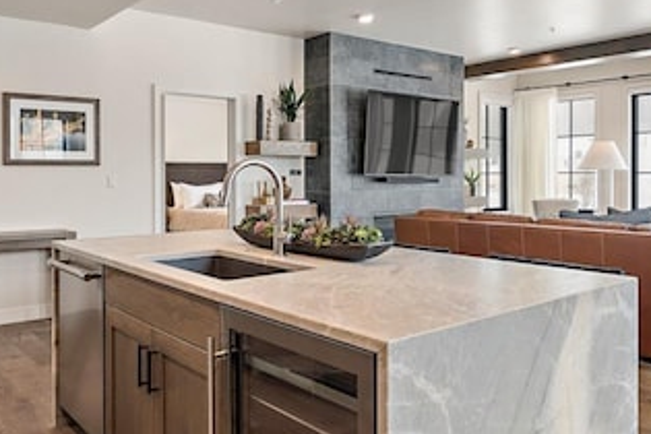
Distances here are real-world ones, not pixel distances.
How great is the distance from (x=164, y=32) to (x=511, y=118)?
19.9ft

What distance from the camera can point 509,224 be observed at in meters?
4.85

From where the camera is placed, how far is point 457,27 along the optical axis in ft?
21.6

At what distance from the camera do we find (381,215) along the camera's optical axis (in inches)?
289

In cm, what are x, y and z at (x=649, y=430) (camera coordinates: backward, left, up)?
(-311, -150, -99)

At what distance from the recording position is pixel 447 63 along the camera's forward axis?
805cm

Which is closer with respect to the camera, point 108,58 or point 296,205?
point 108,58

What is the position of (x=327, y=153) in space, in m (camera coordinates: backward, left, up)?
(-6.78, 0.00, 0.69)

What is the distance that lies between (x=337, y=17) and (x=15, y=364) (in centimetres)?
413

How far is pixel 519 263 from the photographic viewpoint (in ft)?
7.99

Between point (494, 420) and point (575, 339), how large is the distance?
15.2 inches

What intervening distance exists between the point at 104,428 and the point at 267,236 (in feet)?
3.34

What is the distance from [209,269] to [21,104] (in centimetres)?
326

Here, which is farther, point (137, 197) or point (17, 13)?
point (137, 197)

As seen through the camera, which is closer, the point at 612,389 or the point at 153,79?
the point at 612,389

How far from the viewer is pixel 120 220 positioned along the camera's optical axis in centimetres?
563

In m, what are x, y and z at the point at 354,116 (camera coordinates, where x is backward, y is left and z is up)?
(-6.98, -0.30, 1.12)

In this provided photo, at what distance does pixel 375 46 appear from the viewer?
7158 mm

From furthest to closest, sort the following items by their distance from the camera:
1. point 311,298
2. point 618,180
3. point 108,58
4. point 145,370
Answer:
1. point 618,180
2. point 108,58
3. point 145,370
4. point 311,298

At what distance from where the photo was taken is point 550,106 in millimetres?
9354

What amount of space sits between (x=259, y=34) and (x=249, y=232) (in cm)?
438

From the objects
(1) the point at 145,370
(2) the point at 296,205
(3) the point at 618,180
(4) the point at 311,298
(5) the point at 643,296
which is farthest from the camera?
(3) the point at 618,180

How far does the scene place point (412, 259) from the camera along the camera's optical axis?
2429 mm
